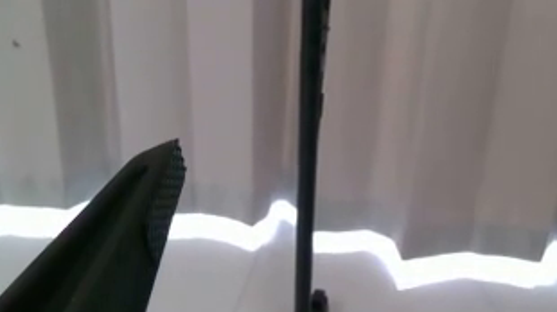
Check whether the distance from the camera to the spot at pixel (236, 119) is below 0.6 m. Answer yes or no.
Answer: no
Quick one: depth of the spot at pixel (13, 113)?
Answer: 1.35 m
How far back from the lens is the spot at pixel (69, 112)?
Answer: 1.32 m
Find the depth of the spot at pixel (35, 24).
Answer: 1.24 m
